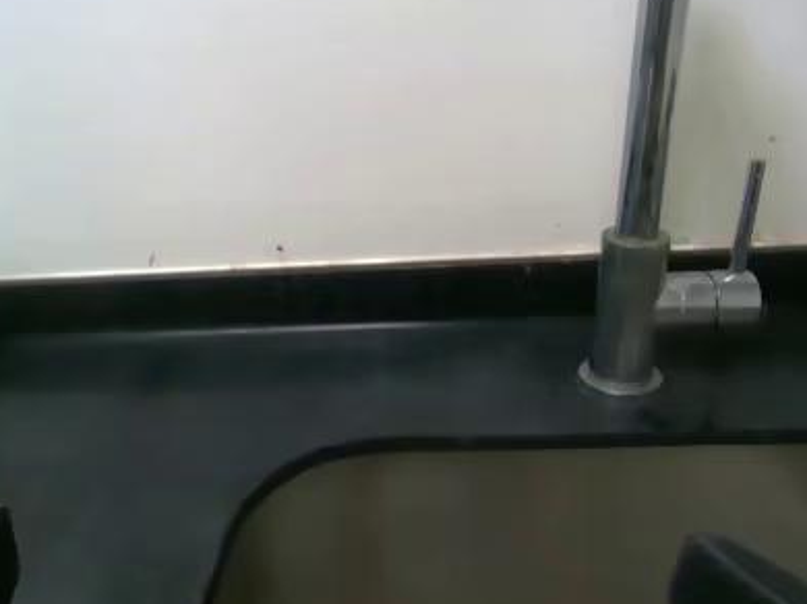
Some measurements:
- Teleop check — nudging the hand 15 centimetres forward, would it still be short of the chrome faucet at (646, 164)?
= Yes
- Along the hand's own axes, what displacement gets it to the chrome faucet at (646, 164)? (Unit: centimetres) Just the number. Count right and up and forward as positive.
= [16.1, -2.7, 30.0]
